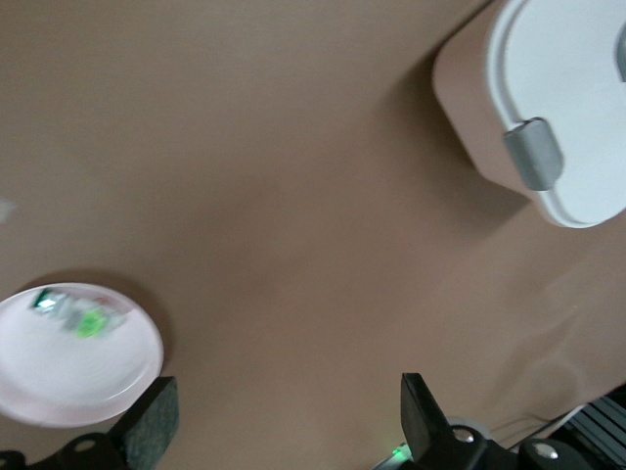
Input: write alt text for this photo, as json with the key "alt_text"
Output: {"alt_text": "a pale plate holding a small shiny packet and a lidded container on a brown surface, with black gripper parts at the bottom edge"}
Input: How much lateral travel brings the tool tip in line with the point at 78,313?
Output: Roughly 0.240 metres left for the point at 78,313.
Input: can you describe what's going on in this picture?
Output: it's a view over a plain brown surface with a pale round plate on the left that has a small shiny wrapped item on it. a pinkish container with a white lid and grey clips sits at the top right. black gripper parts poke in along the bottom.
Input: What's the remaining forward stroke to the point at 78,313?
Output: 0.228 metres or so.
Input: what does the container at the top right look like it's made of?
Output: it looks like plastic.
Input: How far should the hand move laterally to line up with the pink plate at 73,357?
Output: Around 0.273 metres left.
